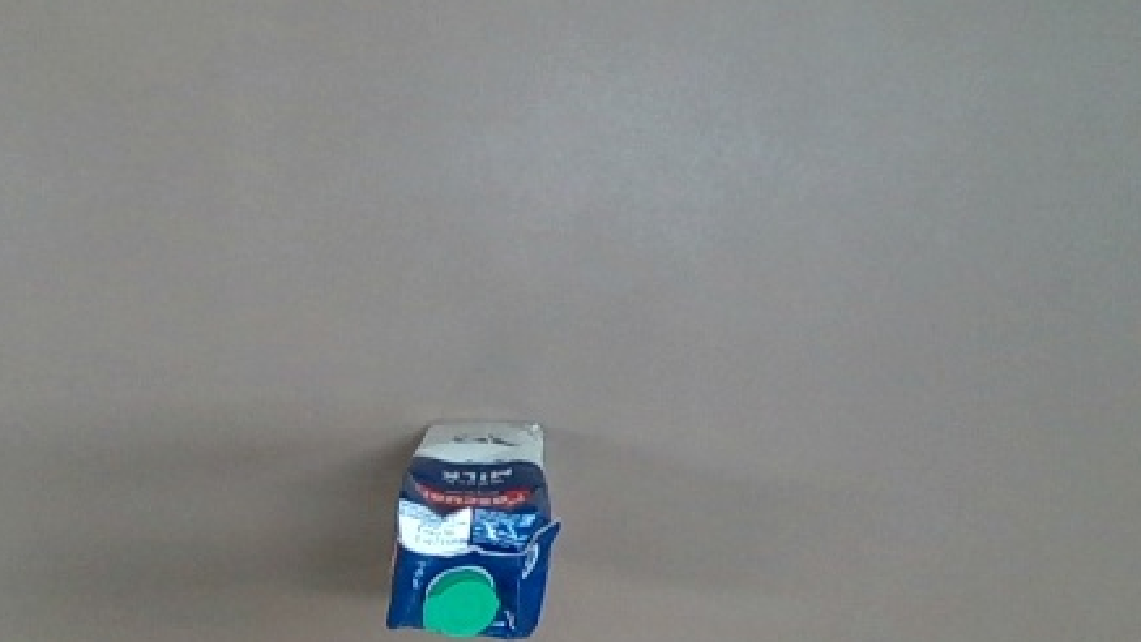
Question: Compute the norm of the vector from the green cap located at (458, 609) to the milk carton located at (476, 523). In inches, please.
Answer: Approximately 1.6 inches.

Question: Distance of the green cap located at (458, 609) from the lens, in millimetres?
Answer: The camera is 453 millimetres from the green cap located at (458, 609).

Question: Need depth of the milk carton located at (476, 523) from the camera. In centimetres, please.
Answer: 44.9 centimetres.

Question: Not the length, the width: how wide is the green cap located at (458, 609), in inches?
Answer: Looks like 1.3 inches.

